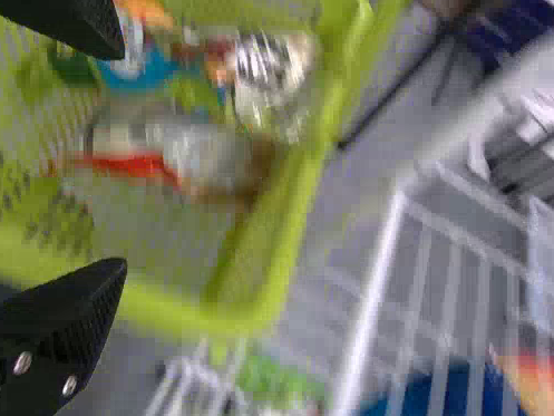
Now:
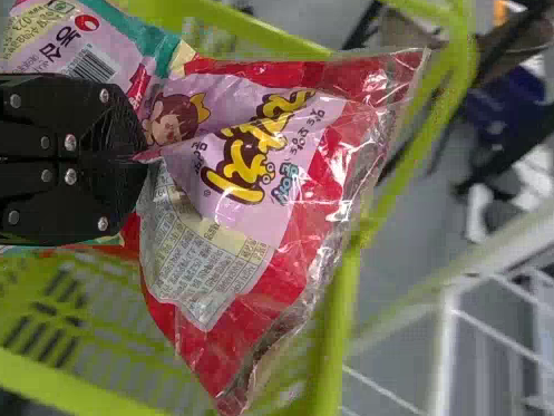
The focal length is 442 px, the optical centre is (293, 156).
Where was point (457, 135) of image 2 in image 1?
[462, 70]
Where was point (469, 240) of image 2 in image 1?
[470, 167]
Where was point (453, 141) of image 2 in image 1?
[457, 74]
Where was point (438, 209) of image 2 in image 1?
hidden
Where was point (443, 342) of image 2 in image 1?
[388, 226]
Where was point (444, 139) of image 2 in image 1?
[448, 70]
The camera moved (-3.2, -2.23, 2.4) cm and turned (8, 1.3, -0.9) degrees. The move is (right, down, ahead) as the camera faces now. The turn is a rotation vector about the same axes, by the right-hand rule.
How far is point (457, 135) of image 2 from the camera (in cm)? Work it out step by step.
In image 1: (462, 70)
Lens distortion: small
Corrected for the turn = (462, 70) rotated by (-8, -1.3, 0.9) degrees = (449, 136)
Disparity in x = 449 - 457 = -8 px, too small to triangulate
Estimated depth ≈ 221.4 cm
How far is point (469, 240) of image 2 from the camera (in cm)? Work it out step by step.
In image 1: (470, 167)
Lens distortion: small
Corrected for the turn = (470, 167) rotated by (-8, -1.3, 0.9) degrees = (460, 232)
Disparity in x = 460 - 469 = -9 px, too small to triangulate
Estimated depth ≈ 180.4 cm
